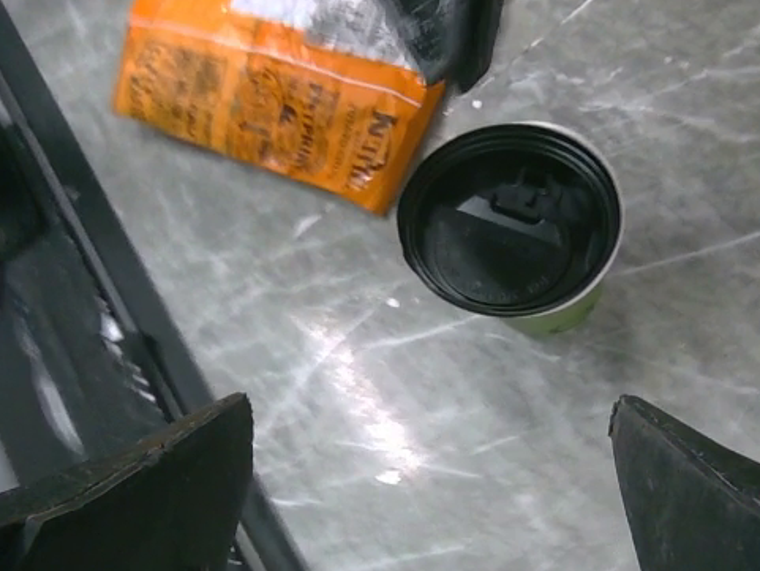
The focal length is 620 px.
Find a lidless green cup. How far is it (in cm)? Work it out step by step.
Location: (511, 219)
Edges: (410, 180), (614, 257)
Size in pixels = sqrt((614 - 410)**2 + (257 - 180)**2) = 218 px
True size ~ 9.2 cm
Distance from the camera = focal length * true size / size in pixels = 620 * 9.2 / 218 = 26.2 cm
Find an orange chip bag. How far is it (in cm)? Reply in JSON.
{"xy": [269, 60], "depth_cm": 41.4}
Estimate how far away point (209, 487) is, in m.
0.12
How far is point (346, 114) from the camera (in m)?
0.41
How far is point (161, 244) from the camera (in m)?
0.45
